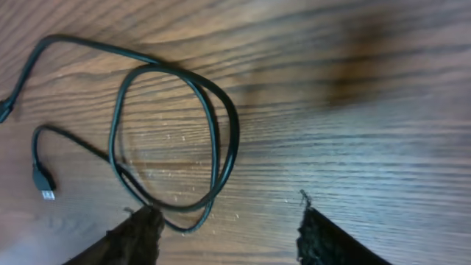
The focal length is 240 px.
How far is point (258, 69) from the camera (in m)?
0.12
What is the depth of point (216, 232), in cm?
19.5
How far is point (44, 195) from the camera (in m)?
0.27
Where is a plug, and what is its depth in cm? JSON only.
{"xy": [45, 183], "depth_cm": 26.0}
